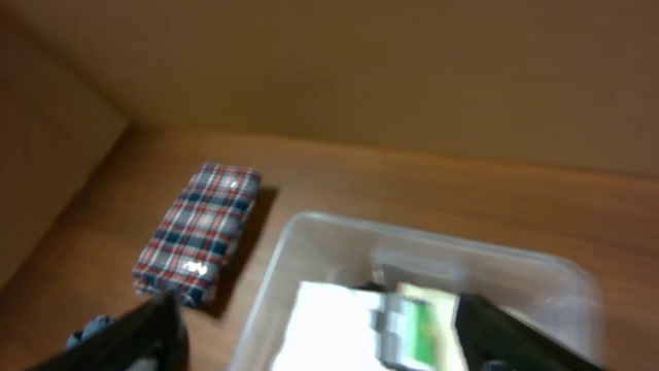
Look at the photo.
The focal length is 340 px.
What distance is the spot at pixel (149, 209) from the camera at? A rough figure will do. The spot at pixel (149, 209) sits about 65 centimeters away.
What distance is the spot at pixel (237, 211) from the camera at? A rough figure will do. The spot at pixel (237, 211) sits about 52 centimeters away.
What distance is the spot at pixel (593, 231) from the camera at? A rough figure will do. The spot at pixel (593, 231) sits about 40 centimeters away.
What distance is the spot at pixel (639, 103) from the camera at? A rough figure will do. The spot at pixel (639, 103) sits about 32 centimeters away.
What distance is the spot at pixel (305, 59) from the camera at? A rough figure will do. The spot at pixel (305, 59) sits about 43 centimeters away.
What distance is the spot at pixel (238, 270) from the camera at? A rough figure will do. The spot at pixel (238, 270) sits about 52 centimeters away.
